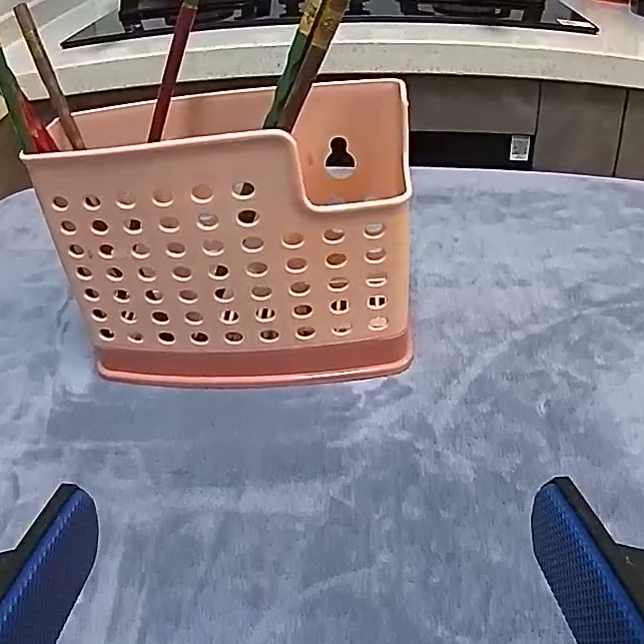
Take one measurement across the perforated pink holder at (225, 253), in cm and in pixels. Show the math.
Actual size: about 15.8 cm
Opposite edges: (212, 93), (232, 385)
Size in pixels = sqrt((232 - 212)^2 + (385 - 93)^2) = 293 px
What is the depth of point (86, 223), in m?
0.286
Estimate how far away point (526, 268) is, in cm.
40.3
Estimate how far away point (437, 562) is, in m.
0.247
